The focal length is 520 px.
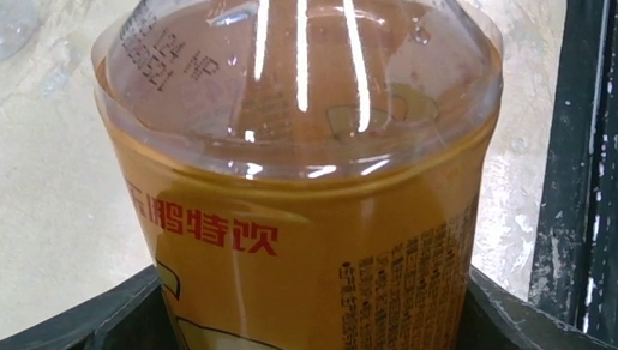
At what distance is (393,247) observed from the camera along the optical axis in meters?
0.077

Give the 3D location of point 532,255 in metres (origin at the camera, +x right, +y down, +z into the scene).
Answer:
(0.155, 0.056, 0.348)

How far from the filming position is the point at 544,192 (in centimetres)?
36.2

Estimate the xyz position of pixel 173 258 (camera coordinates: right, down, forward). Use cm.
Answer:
(-2.1, 1.3, 8.3)

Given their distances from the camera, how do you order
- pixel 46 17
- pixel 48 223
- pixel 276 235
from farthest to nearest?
1. pixel 46 17
2. pixel 48 223
3. pixel 276 235

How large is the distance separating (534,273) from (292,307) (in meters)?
0.312

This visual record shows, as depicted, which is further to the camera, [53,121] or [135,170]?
[53,121]

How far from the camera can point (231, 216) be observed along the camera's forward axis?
2.85 inches

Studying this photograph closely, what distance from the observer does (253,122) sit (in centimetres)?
7.2

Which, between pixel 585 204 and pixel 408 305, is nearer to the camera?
pixel 408 305

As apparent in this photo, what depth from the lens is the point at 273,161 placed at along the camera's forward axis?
0.070 meters

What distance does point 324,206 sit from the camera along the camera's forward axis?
0.070 m

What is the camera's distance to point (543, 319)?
93 mm

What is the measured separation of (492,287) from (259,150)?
0.217 ft

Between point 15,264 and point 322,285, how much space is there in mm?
326

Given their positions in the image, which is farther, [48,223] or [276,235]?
[48,223]

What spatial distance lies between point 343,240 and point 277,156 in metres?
0.015

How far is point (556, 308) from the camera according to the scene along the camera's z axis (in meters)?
0.338

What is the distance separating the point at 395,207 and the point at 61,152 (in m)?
0.341

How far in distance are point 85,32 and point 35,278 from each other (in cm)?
17.7

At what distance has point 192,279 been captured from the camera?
0.083m

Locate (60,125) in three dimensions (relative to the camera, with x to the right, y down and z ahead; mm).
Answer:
(-170, -34, 369)

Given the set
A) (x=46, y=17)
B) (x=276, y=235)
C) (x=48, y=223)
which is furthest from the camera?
(x=46, y=17)
